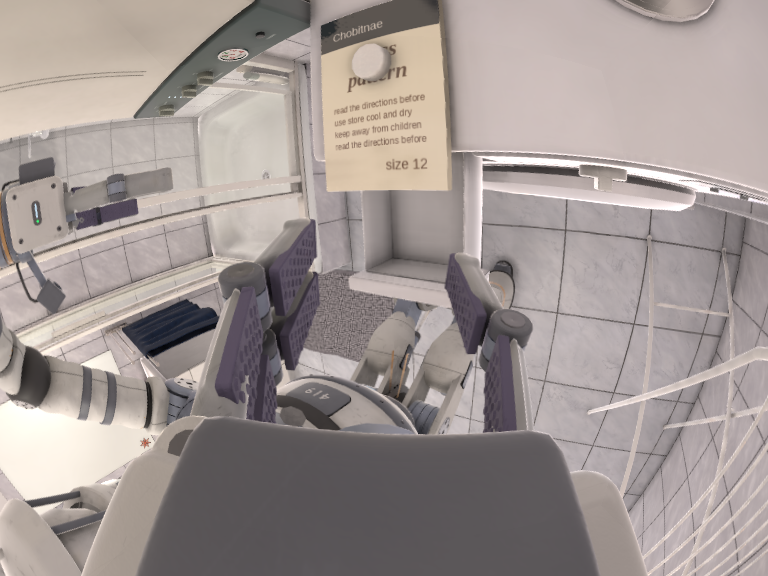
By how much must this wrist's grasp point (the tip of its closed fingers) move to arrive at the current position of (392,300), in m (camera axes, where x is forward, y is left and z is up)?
(1.273, -0.038, -0.056)

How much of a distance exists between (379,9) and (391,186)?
189 millimetres

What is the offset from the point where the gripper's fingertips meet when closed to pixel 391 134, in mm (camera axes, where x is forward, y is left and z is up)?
(145, -8, 143)

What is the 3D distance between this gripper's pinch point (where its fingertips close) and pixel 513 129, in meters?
0.196

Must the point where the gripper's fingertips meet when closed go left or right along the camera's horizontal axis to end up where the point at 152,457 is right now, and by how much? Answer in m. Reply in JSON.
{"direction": "left", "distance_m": 0.035}

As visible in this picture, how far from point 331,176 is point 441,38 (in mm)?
182

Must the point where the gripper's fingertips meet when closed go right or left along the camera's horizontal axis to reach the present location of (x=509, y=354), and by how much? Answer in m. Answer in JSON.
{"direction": "right", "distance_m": 0.037}

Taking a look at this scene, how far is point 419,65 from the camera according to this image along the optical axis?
23.9 cm

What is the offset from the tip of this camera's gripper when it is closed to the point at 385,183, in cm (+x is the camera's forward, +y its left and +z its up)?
(16.6, -0.2, 9.9)

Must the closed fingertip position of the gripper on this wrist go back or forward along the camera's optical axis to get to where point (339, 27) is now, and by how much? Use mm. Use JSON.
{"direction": "forward", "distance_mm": 128}

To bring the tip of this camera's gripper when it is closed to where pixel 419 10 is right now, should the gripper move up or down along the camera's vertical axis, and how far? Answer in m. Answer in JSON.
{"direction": "up", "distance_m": 0.254}

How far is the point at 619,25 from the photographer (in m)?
0.146

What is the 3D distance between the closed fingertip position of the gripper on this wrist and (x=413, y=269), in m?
0.286

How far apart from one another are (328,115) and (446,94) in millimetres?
131

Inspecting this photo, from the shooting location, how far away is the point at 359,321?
5.108 feet

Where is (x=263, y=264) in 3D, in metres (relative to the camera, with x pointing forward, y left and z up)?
(0.099, 0.039, 0.008)

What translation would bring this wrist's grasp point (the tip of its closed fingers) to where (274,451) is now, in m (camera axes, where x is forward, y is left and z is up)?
(-0.113, 0.007, -0.013)

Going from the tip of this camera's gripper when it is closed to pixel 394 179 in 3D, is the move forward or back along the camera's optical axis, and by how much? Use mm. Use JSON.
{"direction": "forward", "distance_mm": 159}

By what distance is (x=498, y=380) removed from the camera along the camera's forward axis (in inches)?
3.10

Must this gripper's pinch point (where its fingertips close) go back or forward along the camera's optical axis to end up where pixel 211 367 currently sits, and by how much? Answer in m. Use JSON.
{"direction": "back", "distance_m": 0.075}
